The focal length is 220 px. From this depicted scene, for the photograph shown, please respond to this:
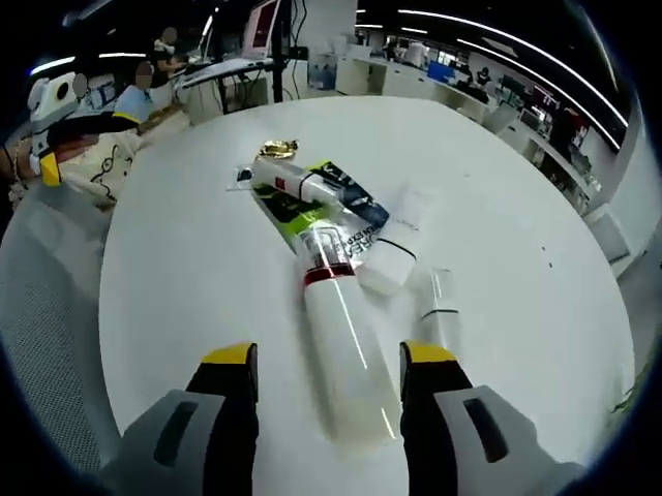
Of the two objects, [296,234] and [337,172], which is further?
[337,172]

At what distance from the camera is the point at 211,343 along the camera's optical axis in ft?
0.49

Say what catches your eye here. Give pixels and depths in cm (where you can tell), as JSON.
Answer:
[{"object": "small white jar", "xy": [386, 265], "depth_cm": 17.1}, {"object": "clear vial", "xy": [439, 301]}, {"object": "red band", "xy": [329, 274]}, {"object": "white tube", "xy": [295, 184], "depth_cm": 23.2}]

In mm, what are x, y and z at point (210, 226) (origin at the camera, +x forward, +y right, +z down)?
(223, -134, -25)

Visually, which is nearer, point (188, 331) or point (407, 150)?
point (188, 331)

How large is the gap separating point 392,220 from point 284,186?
125mm

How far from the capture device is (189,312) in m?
0.16

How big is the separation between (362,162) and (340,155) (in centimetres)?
3.7

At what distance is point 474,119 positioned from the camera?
1715mm

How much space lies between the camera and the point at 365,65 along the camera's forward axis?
257.3 cm

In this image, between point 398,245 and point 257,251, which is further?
point 257,251

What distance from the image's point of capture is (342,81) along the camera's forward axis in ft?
9.15

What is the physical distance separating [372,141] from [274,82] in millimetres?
561

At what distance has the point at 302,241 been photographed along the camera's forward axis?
18.3 centimetres

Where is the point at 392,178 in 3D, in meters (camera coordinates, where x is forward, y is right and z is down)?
(0.298, 0.094, -0.102)

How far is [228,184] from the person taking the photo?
26.9 centimetres

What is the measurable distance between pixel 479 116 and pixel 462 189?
2.39 metres

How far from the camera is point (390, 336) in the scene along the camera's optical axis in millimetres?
164
